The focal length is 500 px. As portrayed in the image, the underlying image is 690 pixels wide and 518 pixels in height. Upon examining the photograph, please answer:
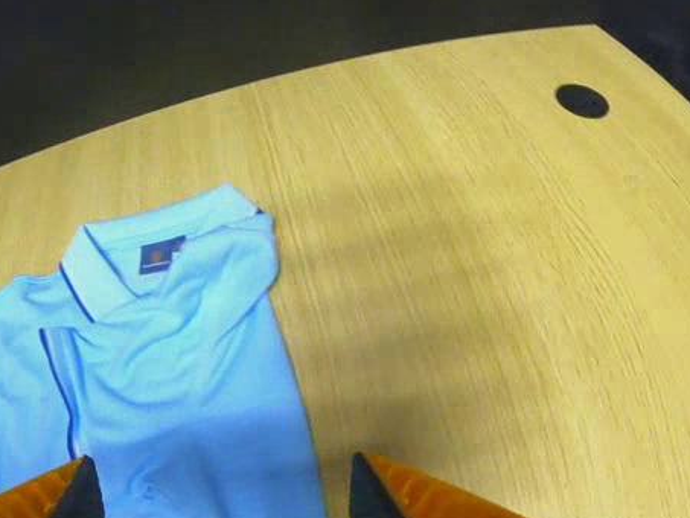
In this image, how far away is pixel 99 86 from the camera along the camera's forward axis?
16.41 inches

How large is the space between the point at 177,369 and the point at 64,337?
95 millimetres

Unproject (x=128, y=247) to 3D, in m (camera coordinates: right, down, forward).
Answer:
(-0.175, -0.011, 0.370)

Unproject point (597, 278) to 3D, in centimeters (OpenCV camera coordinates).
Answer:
(18.1, 1.4, 31.4)

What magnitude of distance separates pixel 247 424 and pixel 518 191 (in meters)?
0.274

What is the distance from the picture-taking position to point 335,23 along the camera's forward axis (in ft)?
1.412

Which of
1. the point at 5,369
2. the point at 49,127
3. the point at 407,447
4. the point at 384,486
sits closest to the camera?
the point at 384,486

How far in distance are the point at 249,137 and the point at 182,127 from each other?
0.277 feet

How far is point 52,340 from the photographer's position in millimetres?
300

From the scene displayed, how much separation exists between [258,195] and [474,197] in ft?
0.572

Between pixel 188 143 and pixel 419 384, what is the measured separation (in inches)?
13.09

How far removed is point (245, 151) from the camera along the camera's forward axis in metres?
0.429

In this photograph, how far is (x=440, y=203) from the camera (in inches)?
14.48

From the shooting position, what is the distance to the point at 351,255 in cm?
35.0

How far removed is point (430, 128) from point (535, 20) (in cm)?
23.7

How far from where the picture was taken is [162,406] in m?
0.285

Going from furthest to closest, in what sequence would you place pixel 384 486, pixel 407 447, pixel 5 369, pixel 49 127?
pixel 49 127
pixel 5 369
pixel 407 447
pixel 384 486

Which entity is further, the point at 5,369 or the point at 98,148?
the point at 98,148

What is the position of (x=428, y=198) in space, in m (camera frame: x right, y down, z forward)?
(0.066, -0.051, 0.372)

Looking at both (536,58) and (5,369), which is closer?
(5,369)

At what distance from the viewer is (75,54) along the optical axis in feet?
1.179

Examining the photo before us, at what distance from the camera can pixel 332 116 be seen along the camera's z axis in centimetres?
44.4

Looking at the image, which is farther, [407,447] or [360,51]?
[360,51]
